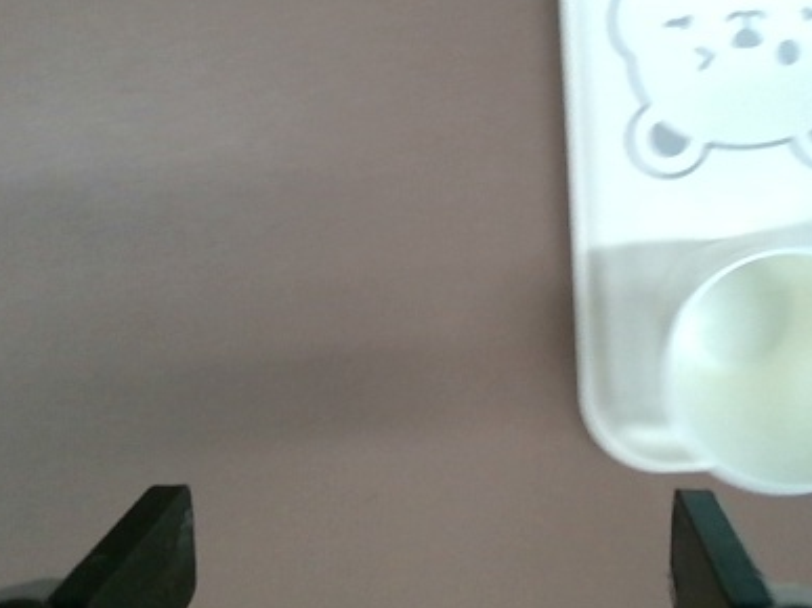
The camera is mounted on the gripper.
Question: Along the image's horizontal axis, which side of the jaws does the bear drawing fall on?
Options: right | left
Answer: right

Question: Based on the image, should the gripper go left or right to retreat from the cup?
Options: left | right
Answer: left

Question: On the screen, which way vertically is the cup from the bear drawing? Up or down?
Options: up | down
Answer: down

